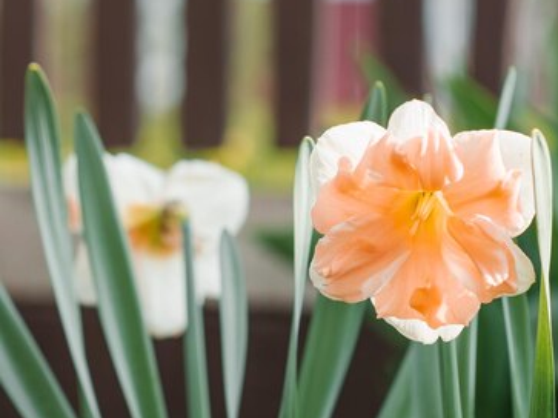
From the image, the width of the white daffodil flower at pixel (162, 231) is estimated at 8.5 cm.
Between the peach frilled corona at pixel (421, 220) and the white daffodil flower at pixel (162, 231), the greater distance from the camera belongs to the white daffodil flower.
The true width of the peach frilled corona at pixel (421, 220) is 8.9 cm.
